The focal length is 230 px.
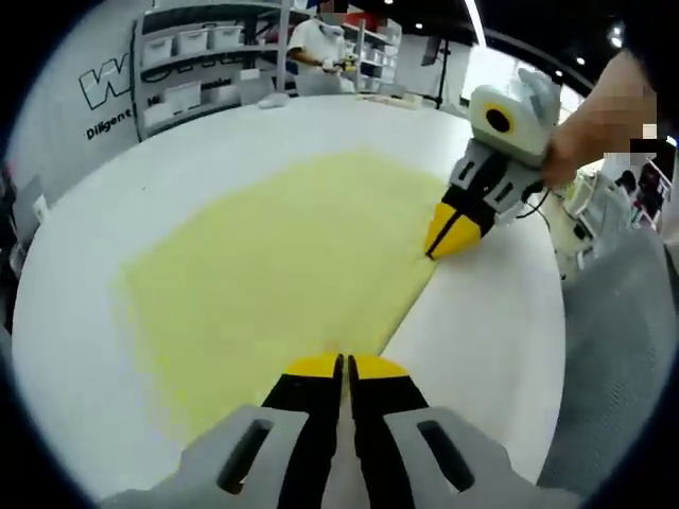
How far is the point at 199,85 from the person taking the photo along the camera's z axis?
1375 millimetres

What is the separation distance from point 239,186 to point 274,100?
0.760 m

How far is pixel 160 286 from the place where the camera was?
137 mm

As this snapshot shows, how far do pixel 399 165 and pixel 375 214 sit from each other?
0.159 m

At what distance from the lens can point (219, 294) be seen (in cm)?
14.4

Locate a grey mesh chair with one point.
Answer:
[615, 351]

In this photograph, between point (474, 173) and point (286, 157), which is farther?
point (286, 157)

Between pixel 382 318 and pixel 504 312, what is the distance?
0.376 feet

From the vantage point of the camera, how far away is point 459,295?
16.6cm

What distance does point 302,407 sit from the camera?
0.062 metres

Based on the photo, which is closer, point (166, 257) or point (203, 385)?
point (203, 385)

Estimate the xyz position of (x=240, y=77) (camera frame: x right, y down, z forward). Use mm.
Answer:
(-1019, -1734, 1537)

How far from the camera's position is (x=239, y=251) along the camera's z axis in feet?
0.574

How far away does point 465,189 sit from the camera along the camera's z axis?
0.181 m

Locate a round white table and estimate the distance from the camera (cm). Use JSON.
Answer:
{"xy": [488, 339], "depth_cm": 13.7}

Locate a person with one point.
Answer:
[318,48]

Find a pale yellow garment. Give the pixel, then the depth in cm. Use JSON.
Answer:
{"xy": [286, 266], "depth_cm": 17.0}

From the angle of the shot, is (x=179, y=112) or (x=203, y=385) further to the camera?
(x=179, y=112)

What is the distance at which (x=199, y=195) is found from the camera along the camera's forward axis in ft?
0.771

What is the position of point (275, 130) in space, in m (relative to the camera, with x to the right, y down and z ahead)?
(-0.159, -0.285, 0.451)

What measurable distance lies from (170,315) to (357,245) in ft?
0.534
